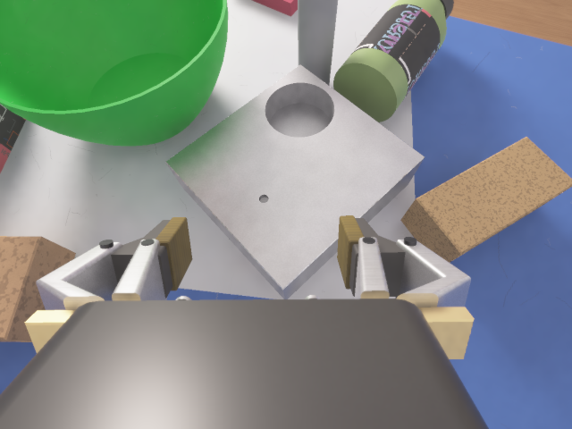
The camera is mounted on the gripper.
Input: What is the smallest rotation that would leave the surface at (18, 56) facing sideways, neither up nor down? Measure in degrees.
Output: 19°
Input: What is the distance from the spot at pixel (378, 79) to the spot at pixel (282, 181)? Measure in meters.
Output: 0.09 m
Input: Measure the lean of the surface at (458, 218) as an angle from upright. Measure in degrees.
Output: 90°
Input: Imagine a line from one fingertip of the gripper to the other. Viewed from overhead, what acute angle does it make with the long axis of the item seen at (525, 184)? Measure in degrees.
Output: 29°
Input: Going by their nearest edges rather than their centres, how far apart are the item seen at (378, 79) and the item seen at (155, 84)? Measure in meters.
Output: 0.07 m
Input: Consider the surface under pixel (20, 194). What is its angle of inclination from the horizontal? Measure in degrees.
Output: 0°
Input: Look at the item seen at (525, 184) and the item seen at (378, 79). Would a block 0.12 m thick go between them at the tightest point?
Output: no
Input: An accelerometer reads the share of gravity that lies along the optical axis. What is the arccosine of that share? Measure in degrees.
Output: 24°
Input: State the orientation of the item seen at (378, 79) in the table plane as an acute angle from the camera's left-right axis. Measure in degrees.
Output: 55°
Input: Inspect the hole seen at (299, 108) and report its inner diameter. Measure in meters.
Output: 0.04 m
